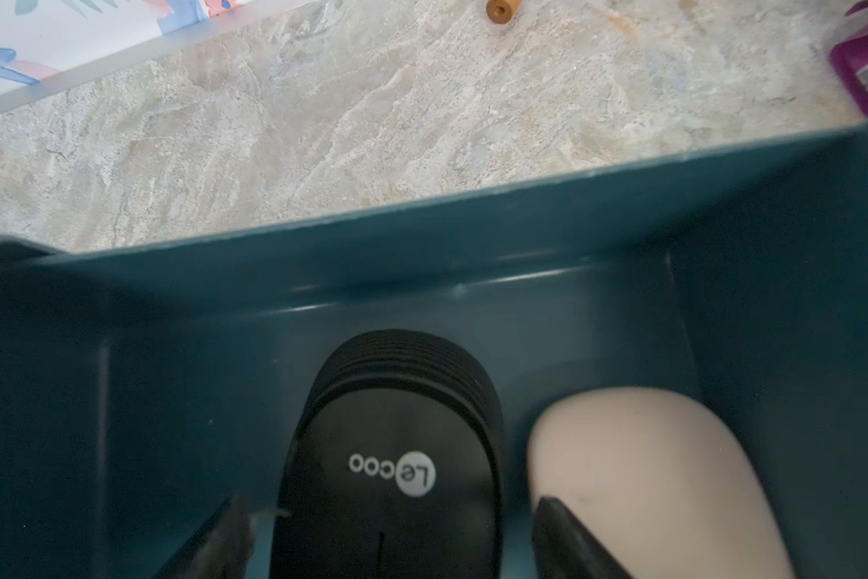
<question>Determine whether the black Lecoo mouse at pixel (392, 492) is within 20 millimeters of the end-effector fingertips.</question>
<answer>Yes.</answer>
